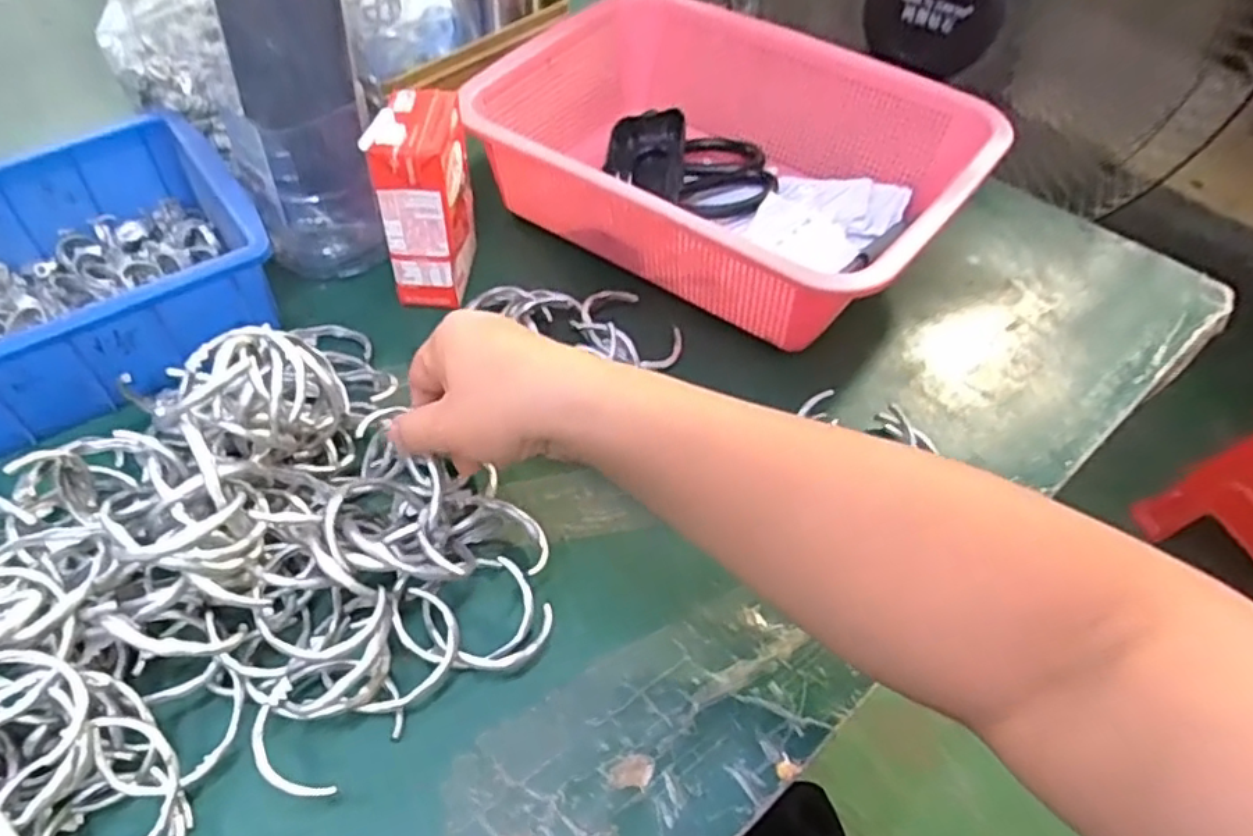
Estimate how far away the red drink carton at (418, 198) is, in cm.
47.8
